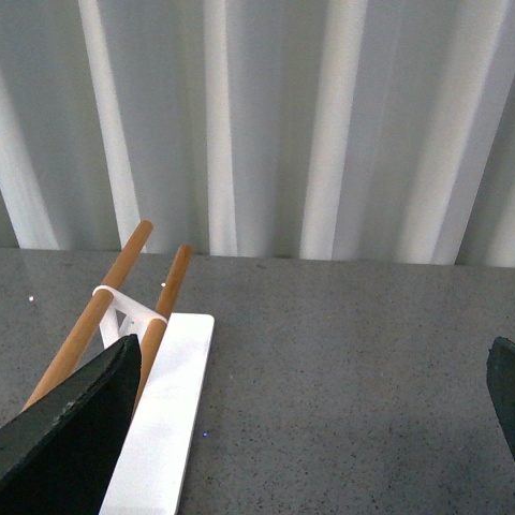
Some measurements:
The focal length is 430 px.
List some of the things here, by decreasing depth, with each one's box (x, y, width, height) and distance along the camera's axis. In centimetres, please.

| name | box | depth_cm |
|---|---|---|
| white rectangular board | [100, 313, 115, 202] | 35.5 |
| white plastic bracket | [93, 285, 75, 64] | 35.3 |
| brown wooden stick | [134, 245, 58, 168] | 34.7 |
| brown wooden stick | [24, 221, 128, 189] | 27.1 |

